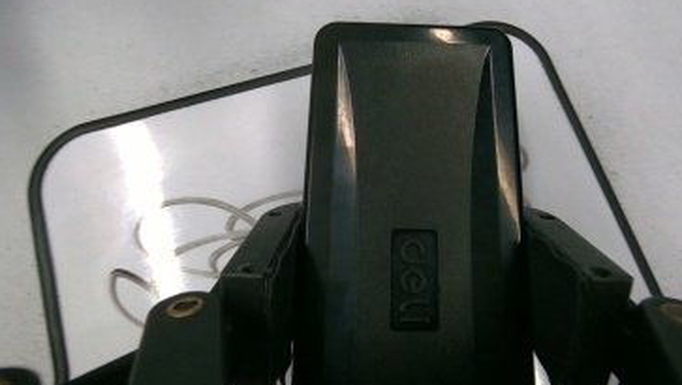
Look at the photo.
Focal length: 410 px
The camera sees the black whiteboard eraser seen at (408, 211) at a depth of 7.8 centimetres.
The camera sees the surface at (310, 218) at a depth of 8.0 centimetres.
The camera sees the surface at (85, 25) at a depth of 13.7 centimetres.
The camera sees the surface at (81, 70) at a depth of 13.3 centimetres.
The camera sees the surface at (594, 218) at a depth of 11.8 centimetres.
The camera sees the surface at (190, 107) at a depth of 12.6 centimetres.
